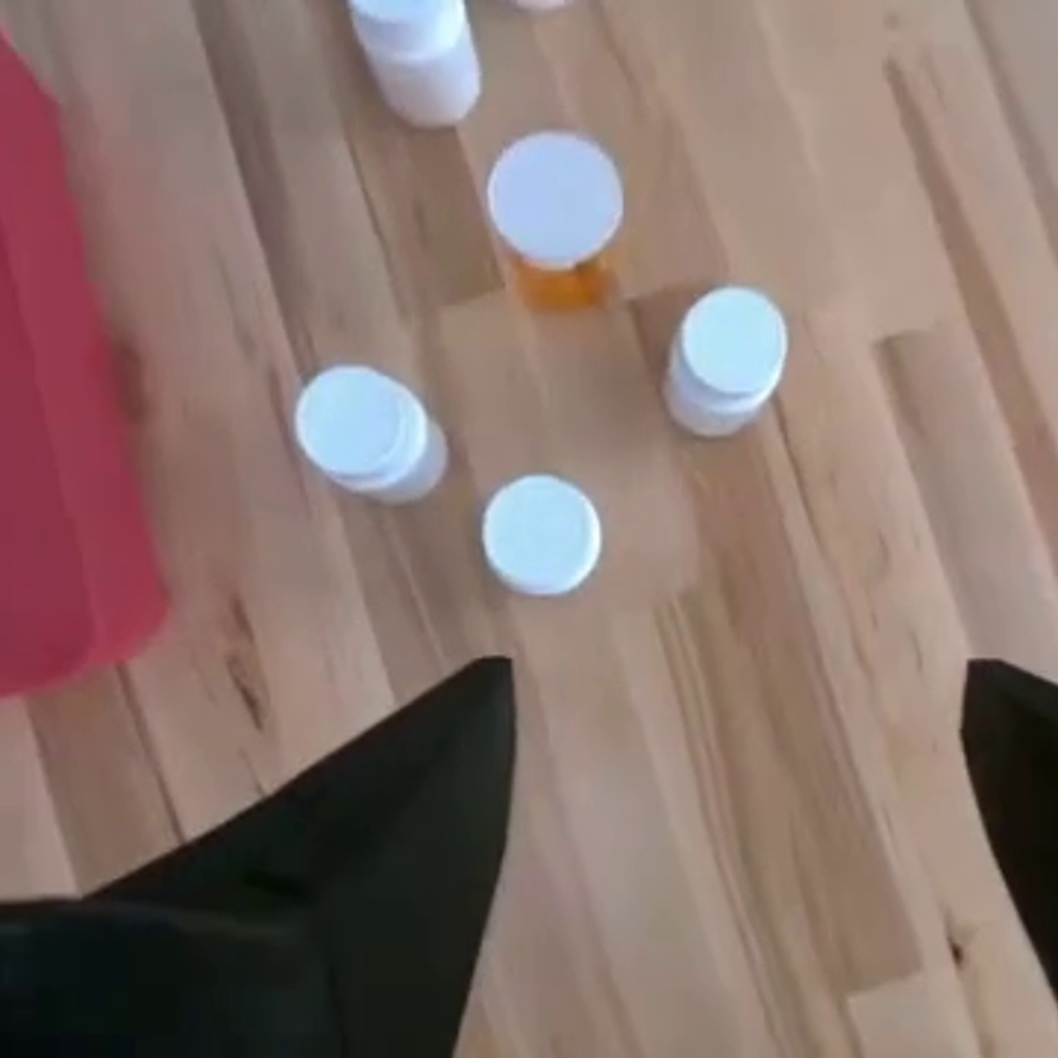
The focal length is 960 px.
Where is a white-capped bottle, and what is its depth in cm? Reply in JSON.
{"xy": [736, 336], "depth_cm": 31.4}
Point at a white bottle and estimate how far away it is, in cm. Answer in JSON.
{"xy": [427, 74], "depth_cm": 34.7}
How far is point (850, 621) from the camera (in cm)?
38.0
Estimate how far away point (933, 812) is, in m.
0.377
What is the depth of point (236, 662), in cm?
36.4
